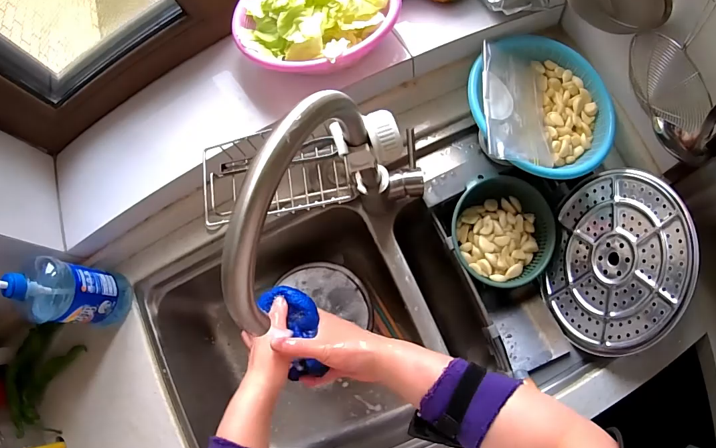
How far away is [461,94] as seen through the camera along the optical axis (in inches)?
24.35

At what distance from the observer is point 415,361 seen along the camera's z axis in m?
0.393

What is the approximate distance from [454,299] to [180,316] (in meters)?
0.513

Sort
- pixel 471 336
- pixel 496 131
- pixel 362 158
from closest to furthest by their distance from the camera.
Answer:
pixel 362 158, pixel 496 131, pixel 471 336

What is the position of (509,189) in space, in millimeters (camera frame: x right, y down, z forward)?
(246, -59, 638)

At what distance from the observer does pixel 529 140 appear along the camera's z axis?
53.6 cm

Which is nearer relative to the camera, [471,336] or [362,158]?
[362,158]

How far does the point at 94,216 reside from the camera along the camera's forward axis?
55.2 centimetres

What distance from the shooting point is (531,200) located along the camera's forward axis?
24.77 inches

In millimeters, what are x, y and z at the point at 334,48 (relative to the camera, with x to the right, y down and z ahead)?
(-23, -210, 460)

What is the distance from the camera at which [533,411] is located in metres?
0.316

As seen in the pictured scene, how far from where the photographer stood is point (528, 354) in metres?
0.538

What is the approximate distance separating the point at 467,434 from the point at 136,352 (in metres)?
0.530

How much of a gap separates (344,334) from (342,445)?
373mm

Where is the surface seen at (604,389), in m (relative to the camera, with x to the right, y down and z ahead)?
(0.362, 0.222, 0.481)

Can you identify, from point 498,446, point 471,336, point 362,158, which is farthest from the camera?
point 471,336

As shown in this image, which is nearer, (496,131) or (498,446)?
(498,446)

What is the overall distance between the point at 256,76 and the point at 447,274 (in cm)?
51.0

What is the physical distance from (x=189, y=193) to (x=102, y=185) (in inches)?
6.20

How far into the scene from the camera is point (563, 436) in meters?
0.290

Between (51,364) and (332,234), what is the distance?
2.034 feet

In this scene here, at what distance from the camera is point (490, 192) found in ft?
2.098
